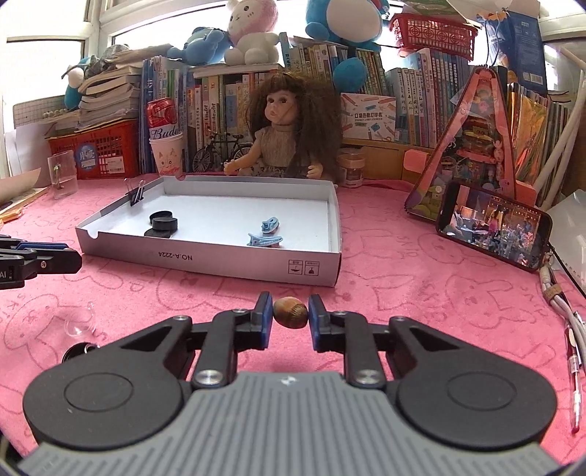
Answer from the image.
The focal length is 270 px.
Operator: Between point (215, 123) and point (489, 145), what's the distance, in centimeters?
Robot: 56.0 cm
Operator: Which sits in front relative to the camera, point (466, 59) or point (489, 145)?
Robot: point (489, 145)
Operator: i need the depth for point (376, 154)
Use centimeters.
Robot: 53.2 cm
